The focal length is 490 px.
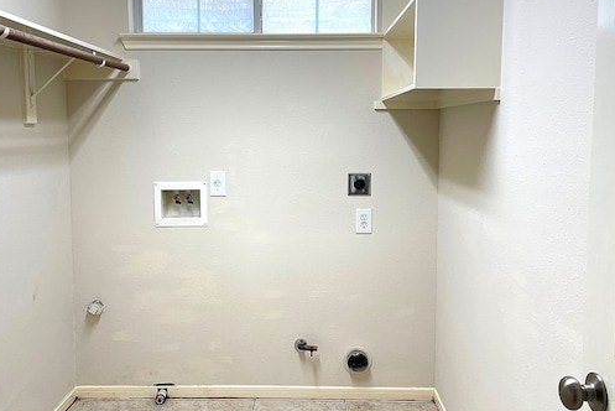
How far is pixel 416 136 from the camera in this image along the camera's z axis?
237 centimetres

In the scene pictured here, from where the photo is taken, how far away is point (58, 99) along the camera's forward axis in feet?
7.38

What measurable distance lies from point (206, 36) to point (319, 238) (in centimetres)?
111

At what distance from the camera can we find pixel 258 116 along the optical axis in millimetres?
2362

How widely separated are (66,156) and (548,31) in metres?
2.09

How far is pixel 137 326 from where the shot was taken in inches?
98.1

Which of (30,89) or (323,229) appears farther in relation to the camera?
(323,229)

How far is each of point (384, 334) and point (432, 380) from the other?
348 mm

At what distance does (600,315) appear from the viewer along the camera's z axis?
84cm

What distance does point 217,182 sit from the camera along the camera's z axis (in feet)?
7.86

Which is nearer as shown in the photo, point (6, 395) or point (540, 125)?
point (540, 125)

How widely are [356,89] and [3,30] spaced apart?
4.86 feet

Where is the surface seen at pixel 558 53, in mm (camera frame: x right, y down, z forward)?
(617, -373, 1206)

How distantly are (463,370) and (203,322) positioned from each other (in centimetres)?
126

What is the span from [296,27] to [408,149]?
82 centimetres

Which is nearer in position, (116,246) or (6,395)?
(6,395)

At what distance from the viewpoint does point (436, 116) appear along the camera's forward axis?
234 centimetres

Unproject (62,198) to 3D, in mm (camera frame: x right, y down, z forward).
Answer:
(-1159, -33, 2303)

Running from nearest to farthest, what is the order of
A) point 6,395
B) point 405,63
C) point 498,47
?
point 498,47 → point 6,395 → point 405,63

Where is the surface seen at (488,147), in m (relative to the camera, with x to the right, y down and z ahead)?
(0.63, -0.20, 1.72)

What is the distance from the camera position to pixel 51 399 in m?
2.29

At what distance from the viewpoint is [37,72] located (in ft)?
6.74

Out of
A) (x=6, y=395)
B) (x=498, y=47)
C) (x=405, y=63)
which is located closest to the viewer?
(x=498, y=47)
